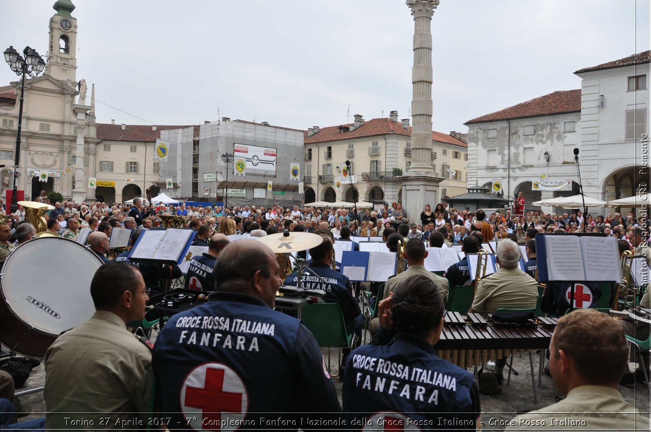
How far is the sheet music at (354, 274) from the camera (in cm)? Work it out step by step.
Edge pixels: (342, 272), (366, 273)
Real size ≈ 34.9 cm
Size in the image = √((366 − 342)² + (273 − 272)²) = 24 px
Focal length ≈ 450 px
Depth = focal length × real size ÷ size in the image = 450 × 34.9 ÷ 24 = 654.4 cm
